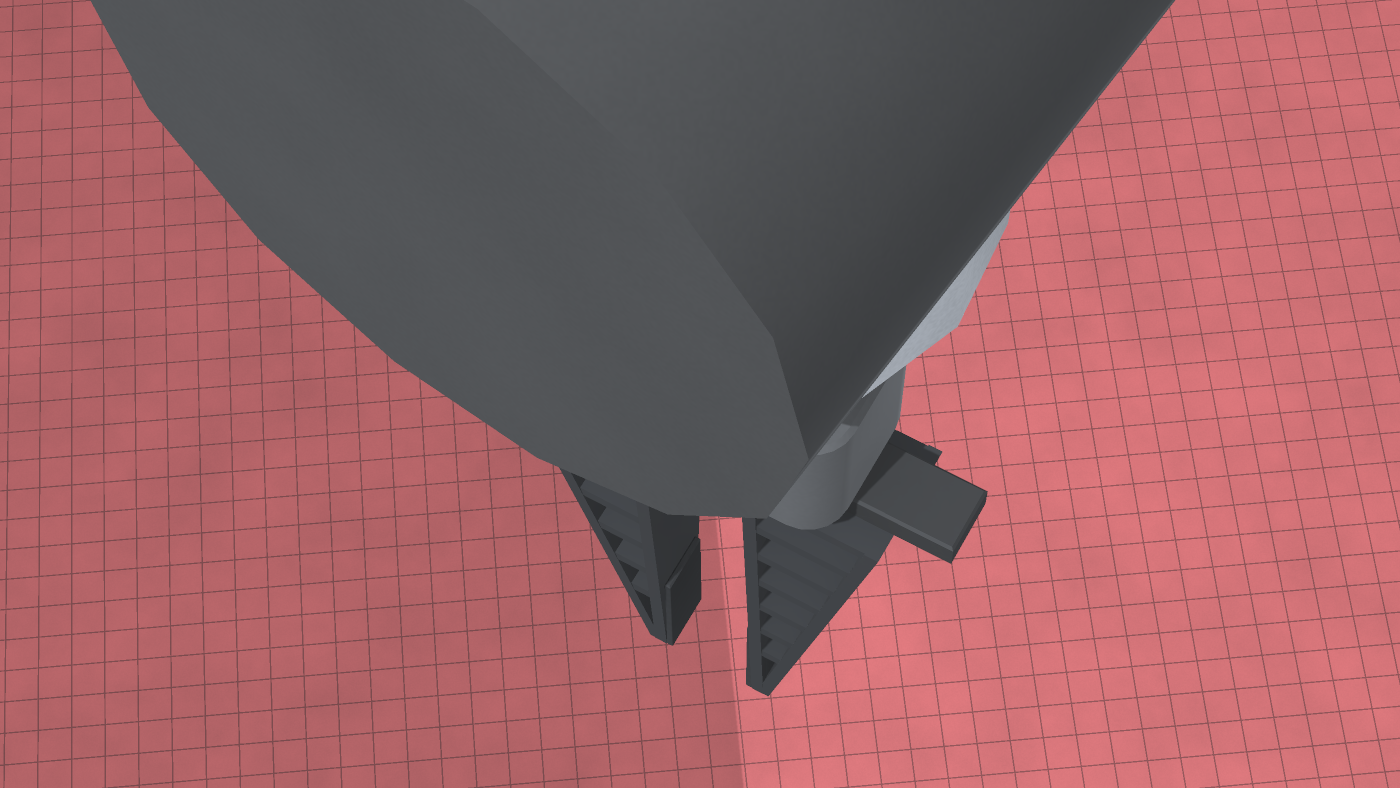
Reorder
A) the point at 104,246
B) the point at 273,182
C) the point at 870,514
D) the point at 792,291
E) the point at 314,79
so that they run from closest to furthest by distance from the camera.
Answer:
1. the point at 792,291
2. the point at 314,79
3. the point at 273,182
4. the point at 870,514
5. the point at 104,246

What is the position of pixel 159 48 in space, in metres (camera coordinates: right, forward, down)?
(-0.066, 0.358, -0.042)

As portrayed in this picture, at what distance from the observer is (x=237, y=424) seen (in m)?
1.76

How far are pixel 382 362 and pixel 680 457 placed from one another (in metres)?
1.44

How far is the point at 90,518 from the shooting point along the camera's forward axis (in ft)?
5.68

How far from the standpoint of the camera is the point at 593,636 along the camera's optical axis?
1.70 metres

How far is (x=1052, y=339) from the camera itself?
1783 mm

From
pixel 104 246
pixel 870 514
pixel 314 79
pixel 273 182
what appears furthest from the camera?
pixel 104 246

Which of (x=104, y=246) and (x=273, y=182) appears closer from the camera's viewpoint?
(x=273, y=182)

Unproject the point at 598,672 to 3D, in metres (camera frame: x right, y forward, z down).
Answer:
(-0.059, 1.689, 0.161)

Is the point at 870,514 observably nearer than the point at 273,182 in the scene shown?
No

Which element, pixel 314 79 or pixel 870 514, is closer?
pixel 314 79

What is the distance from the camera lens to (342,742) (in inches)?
65.74

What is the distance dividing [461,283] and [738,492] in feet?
0.14

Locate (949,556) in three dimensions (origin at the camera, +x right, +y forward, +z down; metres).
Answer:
(0.041, 0.481, 0.027)

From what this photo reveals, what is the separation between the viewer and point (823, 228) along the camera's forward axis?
0.31 metres

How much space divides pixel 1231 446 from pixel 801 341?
4.826 feet

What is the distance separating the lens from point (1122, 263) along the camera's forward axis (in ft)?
5.93

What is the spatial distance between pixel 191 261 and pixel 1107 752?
0.63 metres

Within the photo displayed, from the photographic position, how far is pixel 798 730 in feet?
5.49

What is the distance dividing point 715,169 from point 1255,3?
164.6 cm

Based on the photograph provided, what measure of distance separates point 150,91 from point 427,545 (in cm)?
136.0

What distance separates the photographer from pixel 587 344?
13.54 inches
